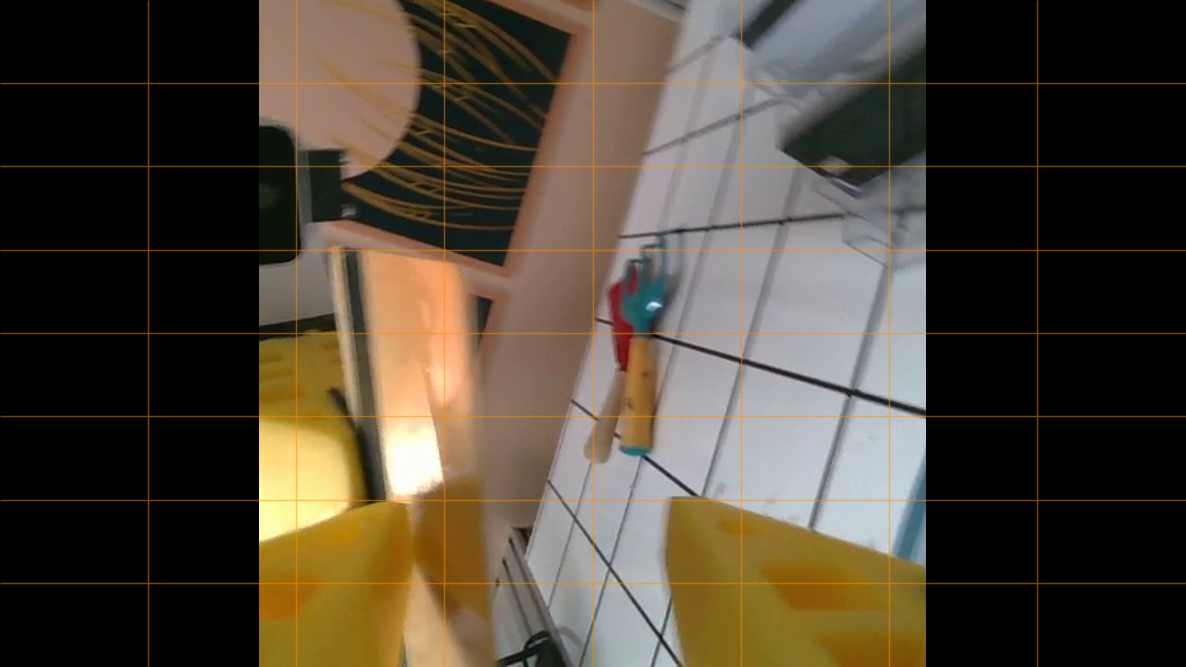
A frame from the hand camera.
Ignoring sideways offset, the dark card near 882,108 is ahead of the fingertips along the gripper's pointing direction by 0.199 metres.
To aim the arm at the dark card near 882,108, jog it 0.151 metres right and 0.037 metres up.
